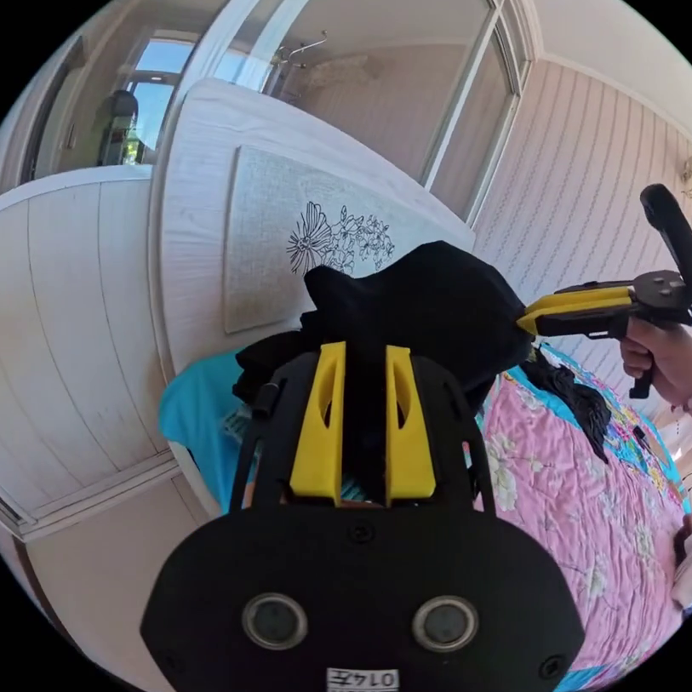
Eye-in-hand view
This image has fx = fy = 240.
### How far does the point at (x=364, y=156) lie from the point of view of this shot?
around 61.6 cm

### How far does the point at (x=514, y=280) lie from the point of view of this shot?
around 192.7 cm

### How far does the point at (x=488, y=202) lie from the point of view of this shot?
around 183.2 cm

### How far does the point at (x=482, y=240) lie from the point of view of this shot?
around 201.6 cm

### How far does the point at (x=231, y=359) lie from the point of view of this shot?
around 53.6 cm

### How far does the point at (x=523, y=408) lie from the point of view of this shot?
around 80.3 cm

